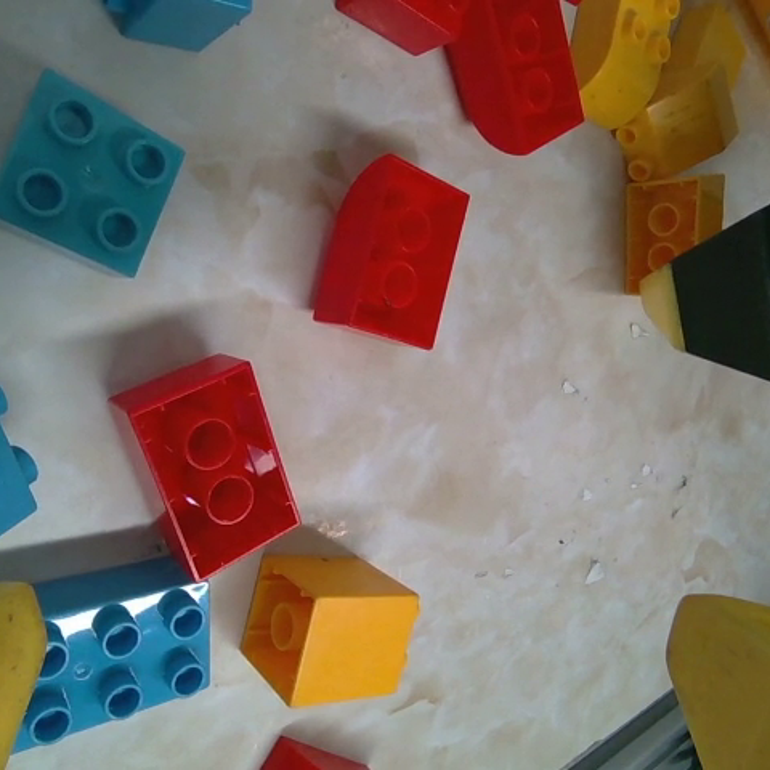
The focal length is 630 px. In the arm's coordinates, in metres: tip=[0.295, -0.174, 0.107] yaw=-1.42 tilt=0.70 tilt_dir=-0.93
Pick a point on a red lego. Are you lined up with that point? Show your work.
Red lego: pixel (206, 462)
Where the gripper would land if it went straight down: (175, 494)
Offset right in the picture ~ 0.007 m
Offset up in the picture ~ 0.007 m
Picture right, in the arm's axes = (cos(yaw), sin(yaw)) = (cos(-1.42), sin(-1.42)) = (0.150, -0.989)
Picture up, in the arm's axes = (-sin(yaw), cos(yaw)) = (0.989, 0.150)
Move = offset right * picture right + offset up * picture up = 0.007 * (0.150, -0.989) + 0.007 * (0.989, 0.150) = (0.008, -0.006) m
Goal = tip + move = (0.295, -0.174) + (0.008, -0.006) = (0.303, -0.180) m
Distance to move = sqrt(0.008**2 + (-0.006)**2) = 0.010 m
Lined up (within 0.02 m)? 0.010 < 0.02, so yes
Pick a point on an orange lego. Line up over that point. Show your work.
Orange lego: pixel (331, 624)
Where the gripper would land if it went straight down: (175, 494)
Offset right in the picture ~ 0.038 m
Offset up in the picture ~ -0.041 m
Picture right, in the arm's axes = (cos(yaw), sin(yaw)) = (cos(-1.42), sin(-1.42)) = (0.150, -0.989)
Picture up, in the arm's axes = (-sin(yaw), cos(yaw)) = (0.989, 0.150)
Move = offset right * picture right + offset up * picture up = 0.038 * (0.150, -0.989) + (-0.041) * (0.989, 0.150) = (-0.035, -0.044) m
Goal = tip + move = (0.295, -0.174) + (-0.035, -0.044) = (0.260, -0.218) m
Distance to move = sqrt((-0.035)**2 + (-0.044)**2) = 0.056 m
Lined up already (within 0.02 m)? 0.056 >= 0.02, so no
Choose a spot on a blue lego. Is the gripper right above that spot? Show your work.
Blue lego: pixel (116, 658)
Where the gripper would land if it went straight down: (175, 494)
Offset right in the picture ~ -0.018 m
Offset up in the picture ~ -0.036 m
Picture right, in the arm's axes = (cos(yaw), sin(yaw)) = (cos(-1.42), sin(-1.42)) = (0.150, -0.989)
Picture up, in the arm's axes = (-sin(yaw), cos(yaw)) = (0.989, 0.150)
Move = offset right * picture right + offset up * picture up = -0.018 * (0.150, -0.989) + (-0.036) * (0.989, 0.150) = (-0.038, 0.012) m
Goal = tip + move = (0.295, -0.174) + (-0.038, 0.012) = (0.257, -0.162) m
Distance to move = sqrt((-0.038)**2 + 0.012**2) = 0.040 m
Lined up (within 0.02 m)? 0.040 >= 0.02, so no
